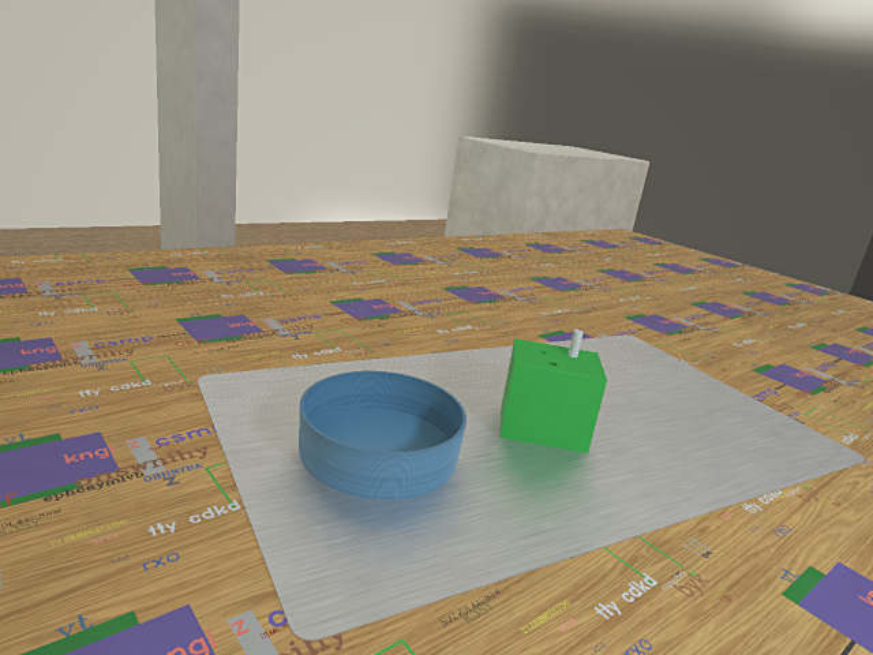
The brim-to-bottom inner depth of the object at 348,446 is 3.6cm.
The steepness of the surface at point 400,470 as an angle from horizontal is 88 deg.
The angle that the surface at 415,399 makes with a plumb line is 3 deg.
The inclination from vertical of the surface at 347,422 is 90 deg.
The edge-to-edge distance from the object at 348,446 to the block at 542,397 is 4.7cm.
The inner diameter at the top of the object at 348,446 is 12.6cm.
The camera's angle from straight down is 69 deg.
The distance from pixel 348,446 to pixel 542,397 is 18.4cm.
